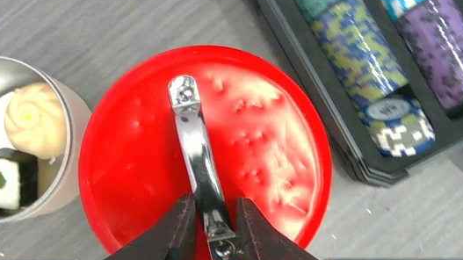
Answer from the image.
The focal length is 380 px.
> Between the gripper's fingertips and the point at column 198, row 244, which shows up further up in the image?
In the image, the gripper's fingertips appear further up.
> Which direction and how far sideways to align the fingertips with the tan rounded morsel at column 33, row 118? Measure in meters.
0.135 m to the left, roughly.
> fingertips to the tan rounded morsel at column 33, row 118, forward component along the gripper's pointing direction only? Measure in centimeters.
Still 11.8 cm.
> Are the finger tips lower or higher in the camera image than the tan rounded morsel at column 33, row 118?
In the camera image, the finger tips appear lower than the tan rounded morsel at column 33, row 118.
